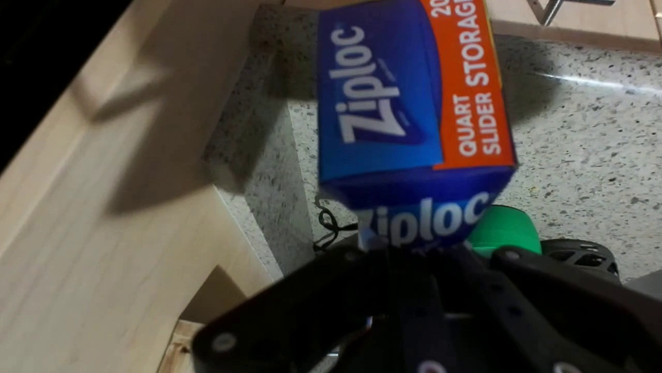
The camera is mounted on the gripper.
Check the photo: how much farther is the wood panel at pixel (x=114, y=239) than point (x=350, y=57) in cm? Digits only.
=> 6.5
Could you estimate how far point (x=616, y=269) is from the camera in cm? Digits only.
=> 43.1
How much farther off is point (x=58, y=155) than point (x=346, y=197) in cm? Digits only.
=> 3.7
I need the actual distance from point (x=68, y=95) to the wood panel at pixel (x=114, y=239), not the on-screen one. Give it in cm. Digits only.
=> 6.3
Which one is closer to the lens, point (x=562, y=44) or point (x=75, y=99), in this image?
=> point (x=75, y=99)
